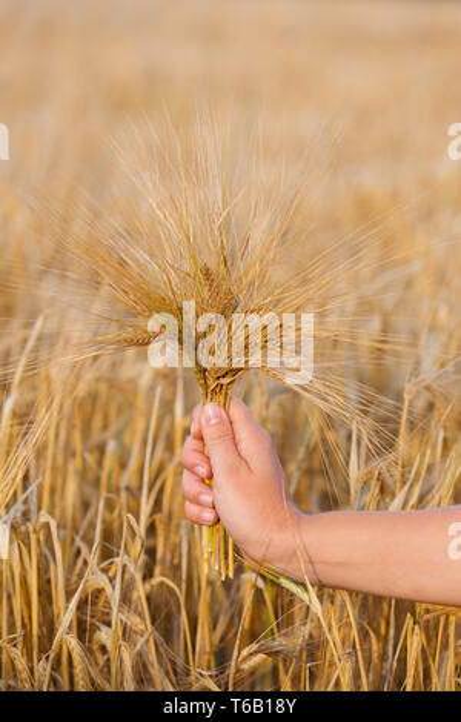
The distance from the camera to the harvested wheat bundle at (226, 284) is 94.6 centimeters.
